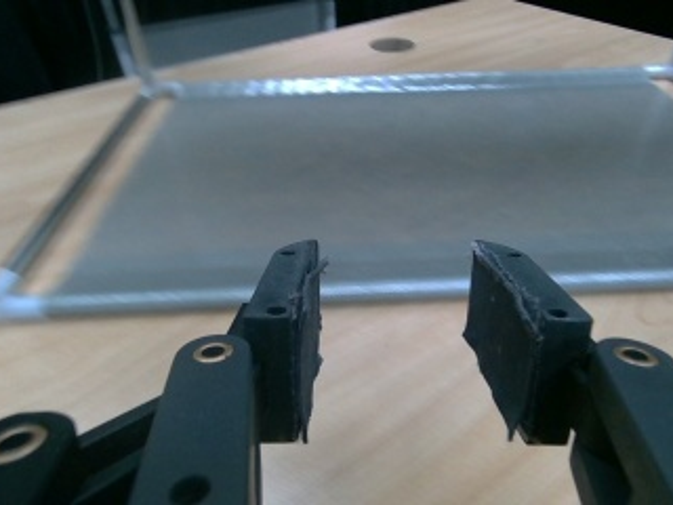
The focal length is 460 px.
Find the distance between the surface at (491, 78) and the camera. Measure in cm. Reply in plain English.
Relative to the camera, the surface at (491, 78) sits at a depth of 41.4 centimeters.

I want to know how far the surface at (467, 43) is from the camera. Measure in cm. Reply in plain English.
Measured from the camera, the surface at (467, 43) is 49.8 centimeters away.

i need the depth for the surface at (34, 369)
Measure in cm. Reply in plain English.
The camera is separated from the surface at (34, 369) by 20.2 centimeters.

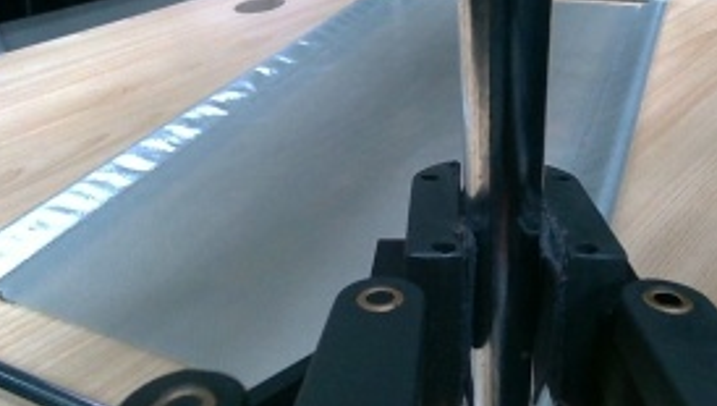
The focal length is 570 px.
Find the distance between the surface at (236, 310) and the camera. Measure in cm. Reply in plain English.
Relative to the camera, the surface at (236, 310) sits at a depth of 24.0 centimeters.

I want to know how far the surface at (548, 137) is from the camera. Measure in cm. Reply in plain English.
Measured from the camera, the surface at (548, 137) is 31.1 centimeters away.

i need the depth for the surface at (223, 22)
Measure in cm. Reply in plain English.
The camera is separated from the surface at (223, 22) by 54.4 centimeters.

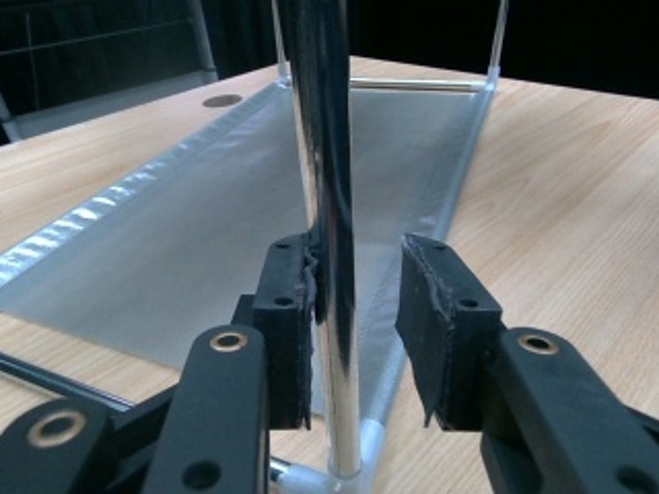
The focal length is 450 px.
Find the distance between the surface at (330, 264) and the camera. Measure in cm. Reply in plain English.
Relative to the camera, the surface at (330, 264) sits at a depth of 8.8 centimeters.

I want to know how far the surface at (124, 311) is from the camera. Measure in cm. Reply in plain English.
Measured from the camera, the surface at (124, 311) is 24.6 centimeters away.

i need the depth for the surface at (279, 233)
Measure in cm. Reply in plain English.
The camera is separated from the surface at (279, 233) by 30.2 centimeters.

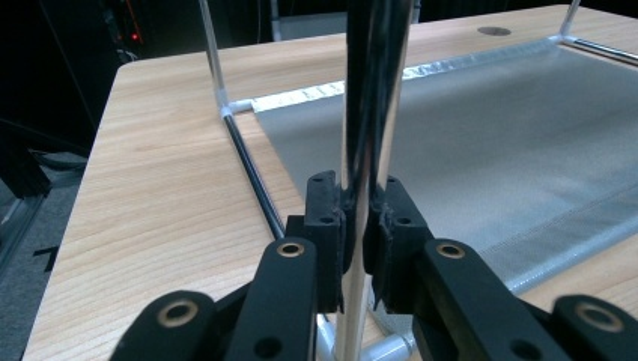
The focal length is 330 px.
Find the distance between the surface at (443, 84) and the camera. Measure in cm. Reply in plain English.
Relative to the camera, the surface at (443, 84) sits at a depth of 36.6 centimeters.

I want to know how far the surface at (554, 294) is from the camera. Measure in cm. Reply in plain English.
Measured from the camera, the surface at (554, 294) is 17.1 centimeters away.

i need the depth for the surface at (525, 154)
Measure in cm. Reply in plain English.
The camera is separated from the surface at (525, 154) by 26.4 centimeters.

